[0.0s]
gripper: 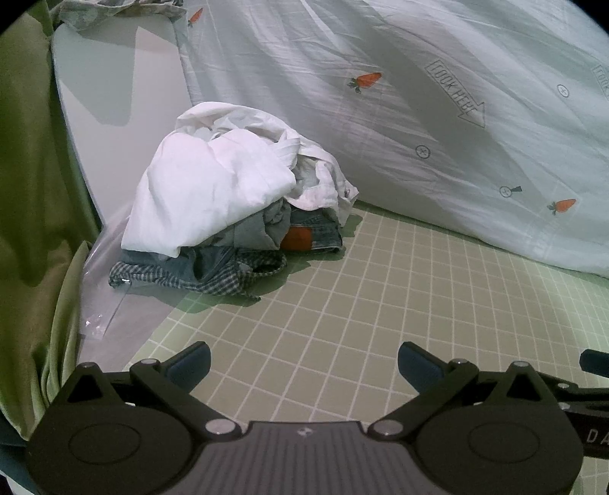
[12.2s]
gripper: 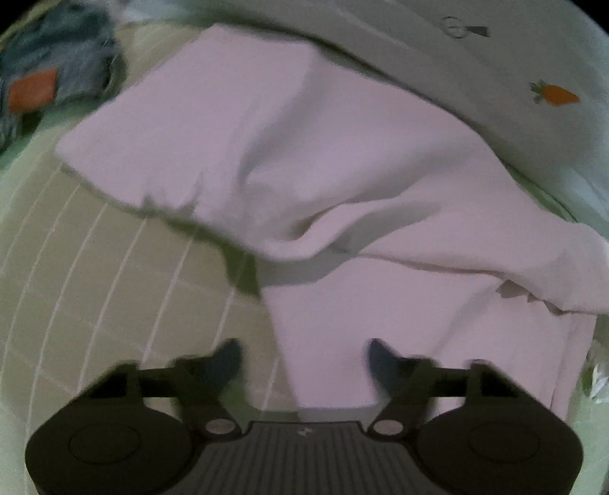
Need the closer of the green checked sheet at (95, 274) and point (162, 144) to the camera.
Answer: The green checked sheet at (95, 274).
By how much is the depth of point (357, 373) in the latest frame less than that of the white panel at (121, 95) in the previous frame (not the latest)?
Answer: 34.5 cm.
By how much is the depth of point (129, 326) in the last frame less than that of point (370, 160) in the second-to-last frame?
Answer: 49.5 cm.
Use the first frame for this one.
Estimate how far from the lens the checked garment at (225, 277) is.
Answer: 48.1 cm.
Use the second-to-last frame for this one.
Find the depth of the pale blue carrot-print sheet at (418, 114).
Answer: 52.9 cm.
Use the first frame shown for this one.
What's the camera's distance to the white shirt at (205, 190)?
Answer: 42.6 cm.
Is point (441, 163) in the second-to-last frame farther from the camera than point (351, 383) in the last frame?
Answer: Yes.
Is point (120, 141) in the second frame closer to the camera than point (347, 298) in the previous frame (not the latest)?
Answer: Yes.
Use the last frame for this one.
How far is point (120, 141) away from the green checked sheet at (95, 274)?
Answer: 12.3 cm.
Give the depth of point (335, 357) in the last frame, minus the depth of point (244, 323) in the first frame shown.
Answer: -28.6 cm.
